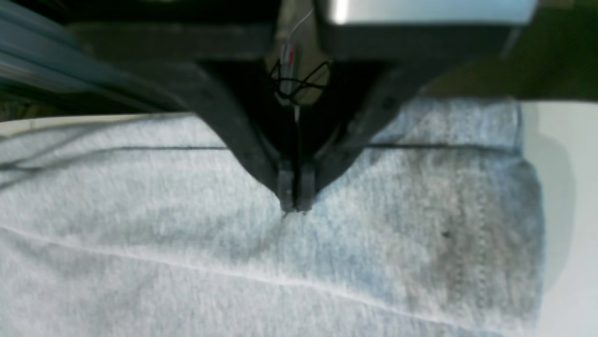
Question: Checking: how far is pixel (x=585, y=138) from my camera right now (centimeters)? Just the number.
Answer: 8

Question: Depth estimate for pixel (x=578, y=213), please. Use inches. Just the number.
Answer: 3

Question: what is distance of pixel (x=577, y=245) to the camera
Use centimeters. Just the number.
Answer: 8

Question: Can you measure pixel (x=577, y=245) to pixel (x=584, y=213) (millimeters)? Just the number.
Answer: 11

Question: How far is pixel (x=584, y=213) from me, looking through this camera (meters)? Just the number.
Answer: 0.08

